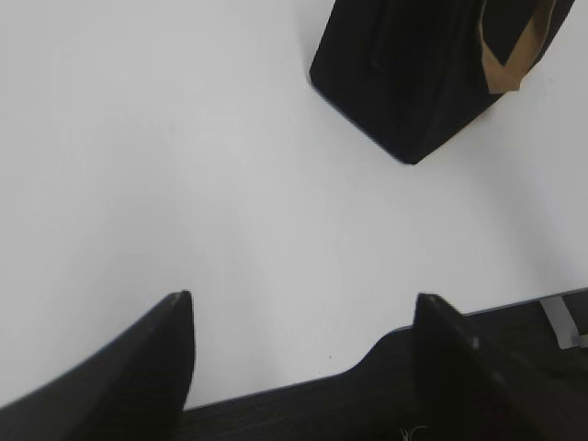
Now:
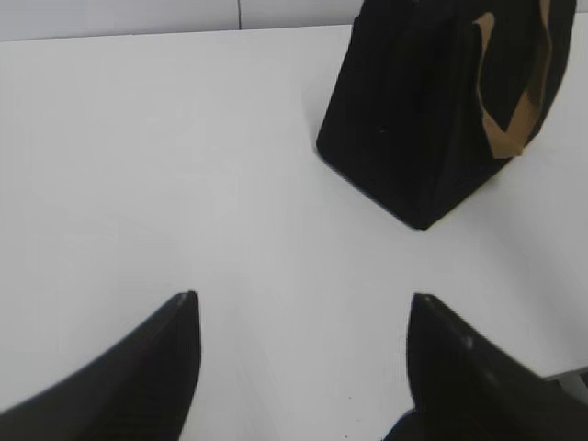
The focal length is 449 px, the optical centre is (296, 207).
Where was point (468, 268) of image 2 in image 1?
[453, 205]
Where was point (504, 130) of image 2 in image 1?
[503, 64]
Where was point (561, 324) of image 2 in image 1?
[536, 259]
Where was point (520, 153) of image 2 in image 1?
[517, 88]
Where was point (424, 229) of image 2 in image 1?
[414, 163]
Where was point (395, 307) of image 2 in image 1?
[381, 244]
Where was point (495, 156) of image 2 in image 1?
[491, 91]
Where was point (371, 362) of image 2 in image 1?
[355, 296]
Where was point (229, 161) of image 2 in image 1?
[218, 91]
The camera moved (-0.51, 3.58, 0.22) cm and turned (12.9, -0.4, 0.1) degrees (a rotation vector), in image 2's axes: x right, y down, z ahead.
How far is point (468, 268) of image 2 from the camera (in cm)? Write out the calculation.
Same point in image 1: (453, 205)
Lens distortion: small
Without the rotation = (453, 205) rotated by (-12.9, 0.4, -0.1) degrees = (461, 308)
Parallax in y = 308 - 268 = 40 px
Pixels from centre = 308 - 207 = 101 px
Depth = (focal length * move down - pixels from centre * move ahead) / parallax = (449 * 3.58 - 101 * 0.22) / 40 = (1607.42 - 22.22) / 40 = 1585.2 / 40 = 39.6 cm
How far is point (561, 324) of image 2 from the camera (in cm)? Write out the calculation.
Same point in image 1: (536, 259)
Lens distortion: small
Without the rotation = (536, 259) rotated by (-12.9, 0.4, -0.1) degrees = (553, 366)
Parallax in y = 366 - 324 = 42 px
Pixels from centre = 366 - 207 = 159 px
Depth = (focal length * move down - pixels from centre * move ahead) / parallax = (449 * 3.58 - 159 * 0.22) / 42 = (1607.42 - 34.98) / 42 = 1572.44 / 42 = 37.4 cm
